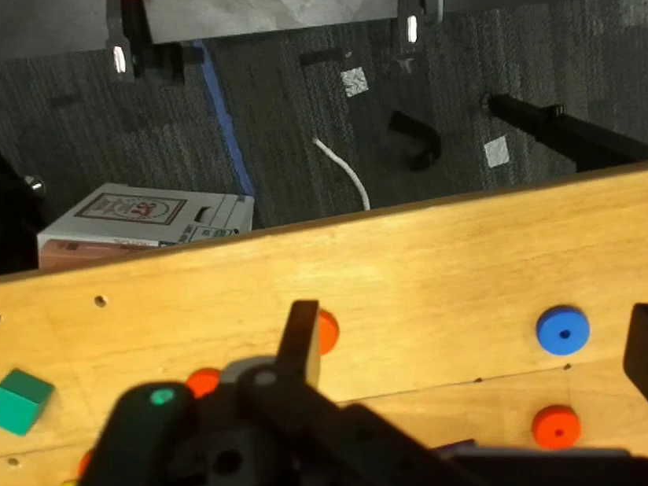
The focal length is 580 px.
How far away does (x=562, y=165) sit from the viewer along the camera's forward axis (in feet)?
4.058

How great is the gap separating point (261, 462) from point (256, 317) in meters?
0.311

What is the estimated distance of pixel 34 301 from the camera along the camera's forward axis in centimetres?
43.2

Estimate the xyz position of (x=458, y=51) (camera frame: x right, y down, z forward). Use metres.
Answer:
(0.276, -0.394, 1.171)

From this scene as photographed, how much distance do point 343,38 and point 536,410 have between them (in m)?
0.927

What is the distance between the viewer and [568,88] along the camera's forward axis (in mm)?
1182

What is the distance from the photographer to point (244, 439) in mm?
114

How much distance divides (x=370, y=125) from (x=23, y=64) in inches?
28.44

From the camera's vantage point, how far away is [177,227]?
109.6 centimetres

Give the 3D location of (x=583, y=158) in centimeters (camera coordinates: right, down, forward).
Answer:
(31.8, -10.4, 68.6)

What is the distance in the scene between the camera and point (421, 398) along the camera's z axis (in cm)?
44.3

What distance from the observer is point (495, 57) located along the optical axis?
117.0 cm

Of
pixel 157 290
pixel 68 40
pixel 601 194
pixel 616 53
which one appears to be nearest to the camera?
pixel 601 194

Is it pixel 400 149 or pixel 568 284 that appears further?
pixel 400 149

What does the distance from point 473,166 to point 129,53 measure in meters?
0.924

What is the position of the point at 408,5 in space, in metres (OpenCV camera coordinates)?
(0.065, -0.182, 0.438)

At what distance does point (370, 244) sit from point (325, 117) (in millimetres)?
876

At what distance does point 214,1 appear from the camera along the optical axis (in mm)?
481

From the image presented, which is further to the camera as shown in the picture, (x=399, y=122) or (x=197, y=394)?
(x=399, y=122)

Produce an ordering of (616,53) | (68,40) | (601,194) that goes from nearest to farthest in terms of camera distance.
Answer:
(601,194) → (68,40) → (616,53)

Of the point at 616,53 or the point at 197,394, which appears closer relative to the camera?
the point at 197,394

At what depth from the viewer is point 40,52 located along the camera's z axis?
51.0cm

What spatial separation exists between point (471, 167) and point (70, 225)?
80.5cm
